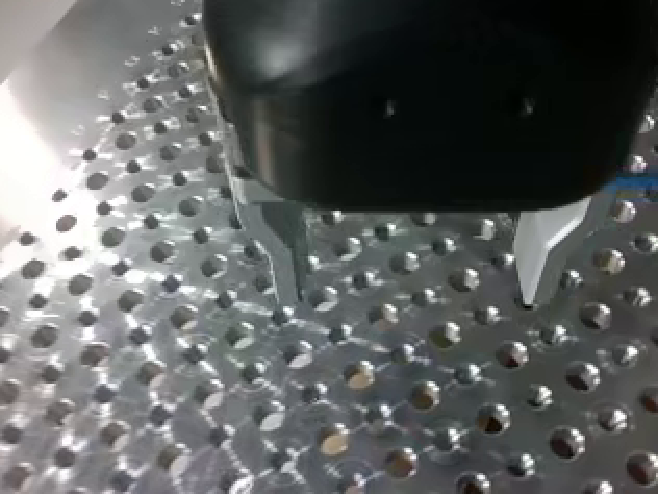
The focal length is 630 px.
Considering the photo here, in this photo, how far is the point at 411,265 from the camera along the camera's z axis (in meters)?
0.204

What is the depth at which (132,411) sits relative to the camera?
0.627 feet

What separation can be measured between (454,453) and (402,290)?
0.174 feet

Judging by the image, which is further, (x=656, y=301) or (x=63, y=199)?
(x=63, y=199)

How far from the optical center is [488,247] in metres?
0.203

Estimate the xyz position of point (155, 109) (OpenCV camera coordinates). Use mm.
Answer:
(-70, -55, 263)

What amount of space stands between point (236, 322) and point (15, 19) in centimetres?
20.3

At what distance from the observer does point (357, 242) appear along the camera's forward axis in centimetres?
21.3

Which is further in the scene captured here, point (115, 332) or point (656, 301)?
point (115, 332)

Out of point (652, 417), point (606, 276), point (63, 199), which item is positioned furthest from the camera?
point (63, 199)

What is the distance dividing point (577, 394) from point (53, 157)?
208 mm

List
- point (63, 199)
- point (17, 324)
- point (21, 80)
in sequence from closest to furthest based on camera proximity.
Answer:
point (17, 324) → point (63, 199) → point (21, 80)

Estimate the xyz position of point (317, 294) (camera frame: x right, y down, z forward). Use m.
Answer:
(-0.004, 0.015, 0.204)

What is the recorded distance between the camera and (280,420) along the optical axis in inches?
7.20

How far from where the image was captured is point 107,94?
10.58 inches

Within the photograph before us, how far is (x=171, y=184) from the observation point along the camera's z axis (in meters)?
0.238

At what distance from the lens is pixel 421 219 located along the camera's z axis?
0.213m

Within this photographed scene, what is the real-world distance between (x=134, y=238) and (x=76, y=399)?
0.192 ft

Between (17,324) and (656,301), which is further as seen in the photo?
(17,324)

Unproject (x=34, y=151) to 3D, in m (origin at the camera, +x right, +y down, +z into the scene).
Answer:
(-0.115, -0.037, 0.257)

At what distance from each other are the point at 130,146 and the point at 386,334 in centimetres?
12.9

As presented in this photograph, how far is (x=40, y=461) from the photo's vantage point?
0.187 meters

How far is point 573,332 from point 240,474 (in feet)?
0.343
